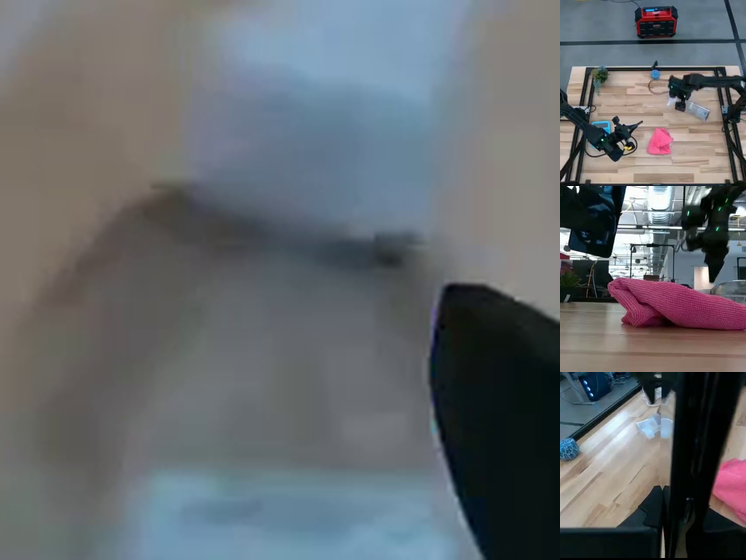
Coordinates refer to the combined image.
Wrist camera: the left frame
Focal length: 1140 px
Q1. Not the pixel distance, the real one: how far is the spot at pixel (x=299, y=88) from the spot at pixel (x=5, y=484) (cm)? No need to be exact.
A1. about 9 cm

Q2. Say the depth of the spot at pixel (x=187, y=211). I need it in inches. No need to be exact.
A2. about 7 in

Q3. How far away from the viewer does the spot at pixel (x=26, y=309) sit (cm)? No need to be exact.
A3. about 19 cm

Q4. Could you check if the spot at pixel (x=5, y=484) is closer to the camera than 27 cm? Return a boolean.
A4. true

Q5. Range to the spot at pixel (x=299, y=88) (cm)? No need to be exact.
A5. about 18 cm

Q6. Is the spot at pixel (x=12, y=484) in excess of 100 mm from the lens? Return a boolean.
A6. true

